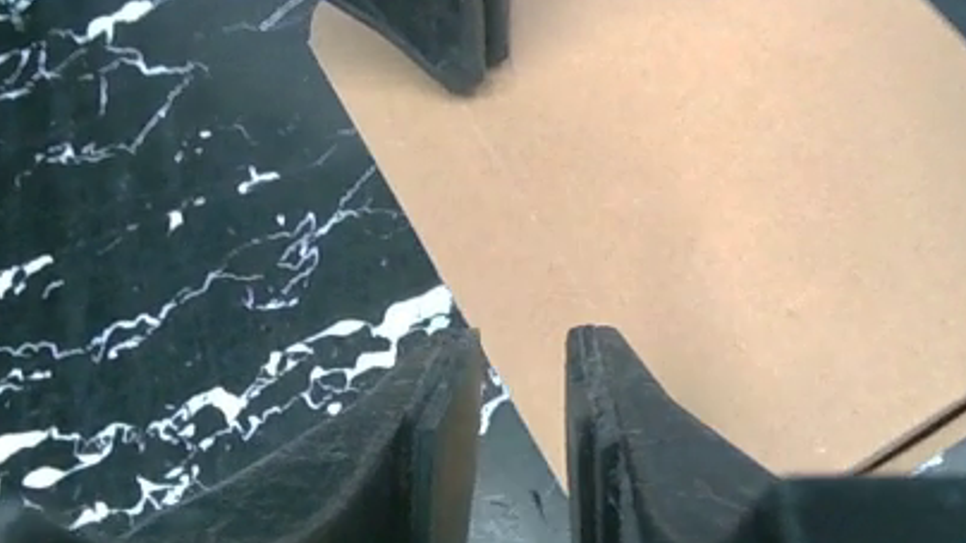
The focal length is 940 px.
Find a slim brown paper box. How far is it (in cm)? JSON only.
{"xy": [740, 154], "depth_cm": 27.0}
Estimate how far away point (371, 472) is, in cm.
8.7
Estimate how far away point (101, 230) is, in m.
0.35
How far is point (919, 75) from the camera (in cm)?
26.5
